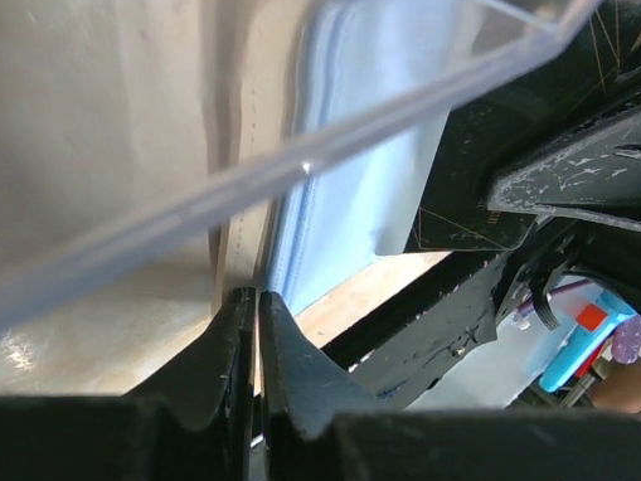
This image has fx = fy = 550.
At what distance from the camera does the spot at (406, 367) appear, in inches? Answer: 12.5
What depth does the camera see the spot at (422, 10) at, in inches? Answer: 4.9
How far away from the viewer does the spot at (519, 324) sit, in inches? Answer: 18.3
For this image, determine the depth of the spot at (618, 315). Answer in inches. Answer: 30.1
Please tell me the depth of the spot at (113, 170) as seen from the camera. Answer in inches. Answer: 3.7
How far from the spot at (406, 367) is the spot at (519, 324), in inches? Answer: 7.3
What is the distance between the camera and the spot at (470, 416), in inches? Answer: 1.3
